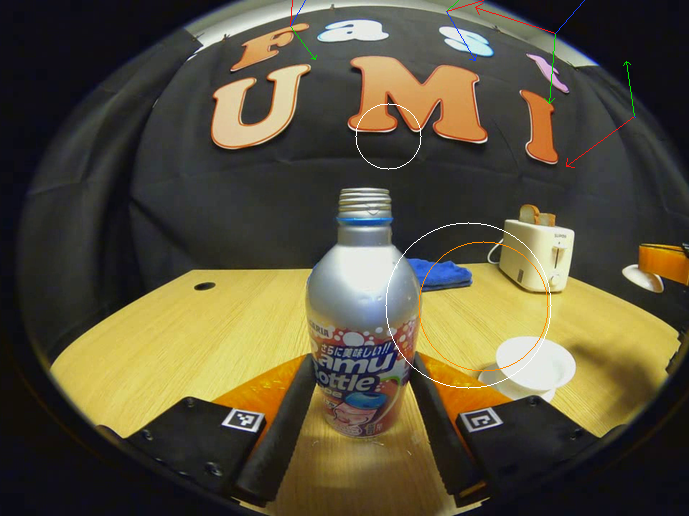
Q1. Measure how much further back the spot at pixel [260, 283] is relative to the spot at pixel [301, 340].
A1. 219 mm.

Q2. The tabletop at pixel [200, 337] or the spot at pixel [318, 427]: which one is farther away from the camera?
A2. The tabletop at pixel [200, 337].

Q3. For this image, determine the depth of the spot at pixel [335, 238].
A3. 565 mm.

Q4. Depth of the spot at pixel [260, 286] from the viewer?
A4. 474 mm.

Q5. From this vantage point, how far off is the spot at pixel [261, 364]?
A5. 219 mm.

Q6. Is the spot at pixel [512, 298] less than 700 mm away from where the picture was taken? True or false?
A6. True.

